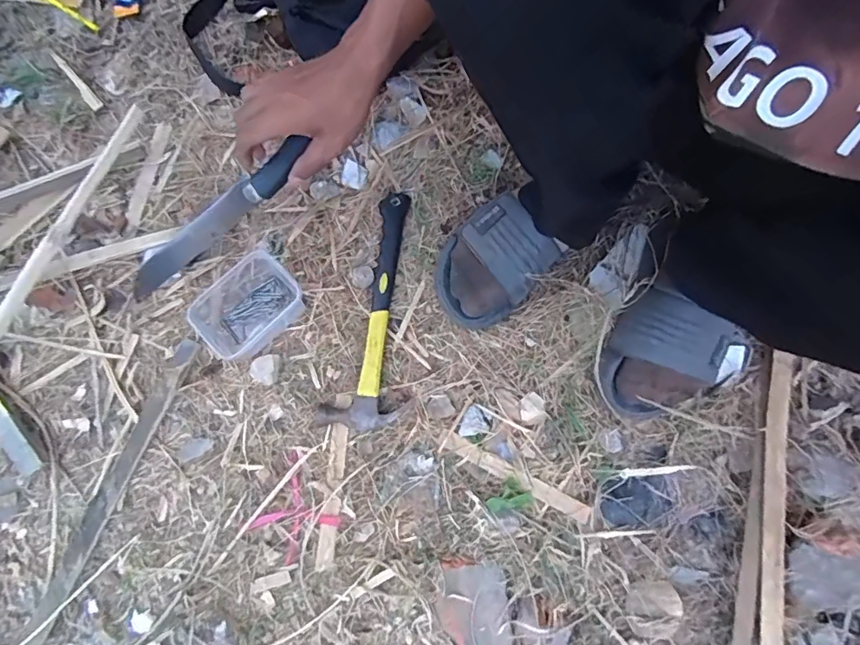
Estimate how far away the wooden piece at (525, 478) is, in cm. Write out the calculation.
Edges: (446, 438), (590, 518)
True size across the line of sight ≈ 17.2 cm
Size in the image = sqrt((590 - 446)^2 + (518 - 438)^2) = 165 px
Focal length ≈ 490 px
Distance = focal length * true size / size in the image = 490 * 17.2 / 165 = 51.1 cm
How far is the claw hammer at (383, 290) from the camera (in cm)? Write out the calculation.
Edges: (410, 197), (343, 423)
True size across the line of sight ≈ 25.9 cm
Size in the image = sqrt((410 - 343)^2 + (423 - 197)^2) = 236 px
Distance = focal length * true size / size in the image = 490 * 25.9 / 236 = 53.8 cm
